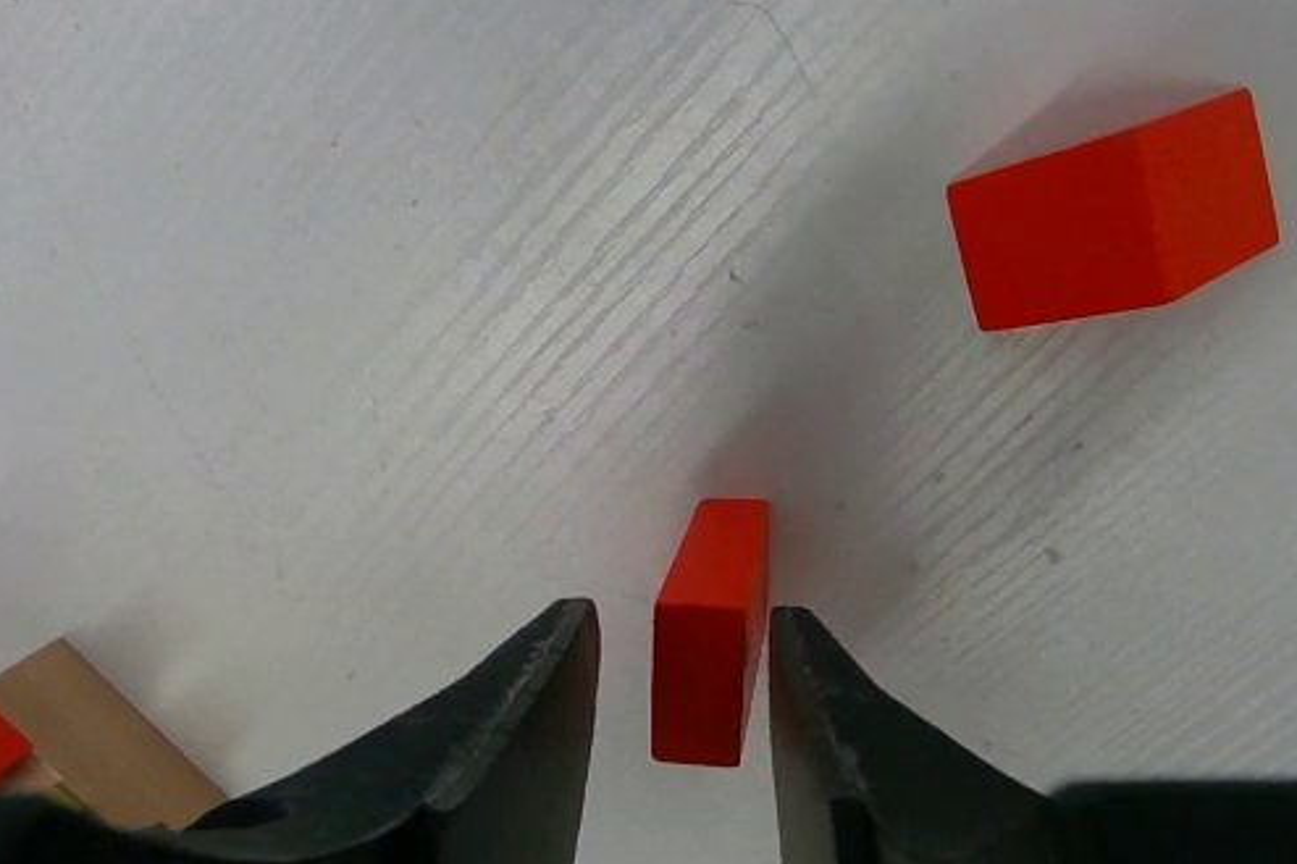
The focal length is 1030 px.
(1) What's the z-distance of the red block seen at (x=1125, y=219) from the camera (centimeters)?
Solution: about 14.3 cm
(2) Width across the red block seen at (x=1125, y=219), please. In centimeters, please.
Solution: about 2.4 cm
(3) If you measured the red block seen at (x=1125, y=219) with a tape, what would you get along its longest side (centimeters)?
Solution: about 4.7 cm
